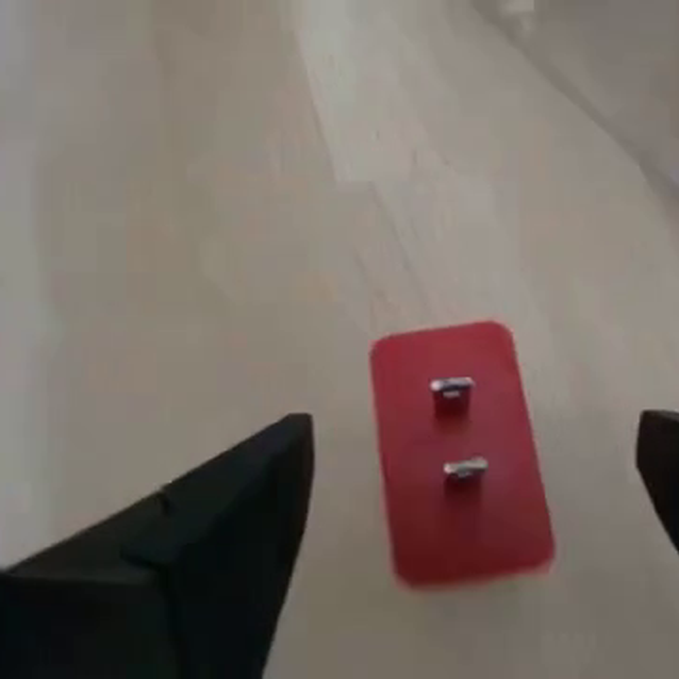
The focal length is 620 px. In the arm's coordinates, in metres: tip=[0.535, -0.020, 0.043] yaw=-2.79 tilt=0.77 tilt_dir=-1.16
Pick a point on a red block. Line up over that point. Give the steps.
Red block: at (459, 453)
Spot straight below the gripper: (487, 443)
Error right in the image: about -0.005 m
Error up in the image: about -0.002 m
Image right, in the arm's axes = (cos(yaw), sin(yaw)) = (cos(-2.79), sin(-2.79)) = (-0.939, -0.344)
Image up, in the arm's axes = (-sin(yaw), cos(yaw)) = (0.344, -0.939)
Move = error right * image right + error up * image up = -0.005 * (-0.939, -0.344) + (-0.002) * (0.344, -0.939) = (0.004, 0.004) m
New position = tip + move = (0.535, -0.020) + (0.004, 0.004) = (0.539, -0.016) m
Distance to move = sqrt(0.004^2 + 0.004^2) = 0.006 m
Lined up to begin with (within 0.02 m)? 0.006 < 0.02, so yes
